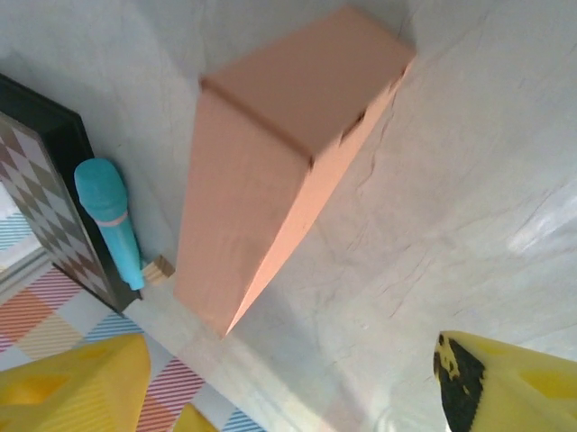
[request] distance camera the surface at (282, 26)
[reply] The camera sees the surface at (282, 26) at a depth of 184 mm.
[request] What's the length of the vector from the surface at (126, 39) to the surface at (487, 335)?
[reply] Straight-line distance, the surface at (126, 39) to the surface at (487, 335): 324 mm.
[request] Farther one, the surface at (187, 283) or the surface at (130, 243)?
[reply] Given the surface at (187, 283) and the surface at (130, 243), the farther one from the lens is the surface at (130, 243).
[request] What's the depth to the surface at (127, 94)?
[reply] From the look of it, the surface at (127, 94) is 289 mm from the camera.
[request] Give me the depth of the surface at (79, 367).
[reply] Measured from the camera, the surface at (79, 367) is 72 mm away.
